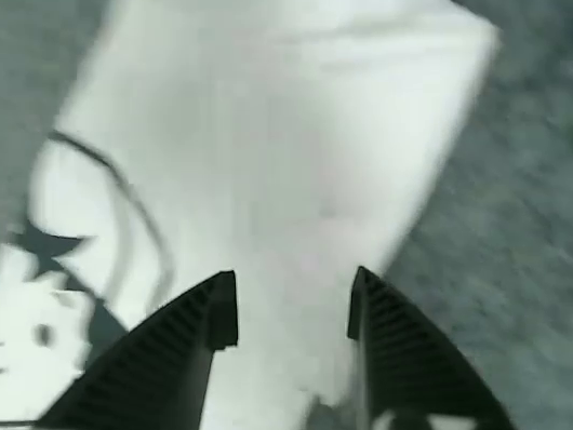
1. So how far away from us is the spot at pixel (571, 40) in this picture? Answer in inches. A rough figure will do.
7in
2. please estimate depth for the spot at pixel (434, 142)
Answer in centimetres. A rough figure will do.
18cm
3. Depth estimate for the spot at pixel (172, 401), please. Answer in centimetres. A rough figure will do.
9cm
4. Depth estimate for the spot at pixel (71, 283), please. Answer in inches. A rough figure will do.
8in
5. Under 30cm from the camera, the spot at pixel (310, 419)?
yes
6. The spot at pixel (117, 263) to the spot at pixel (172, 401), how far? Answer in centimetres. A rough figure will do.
13cm
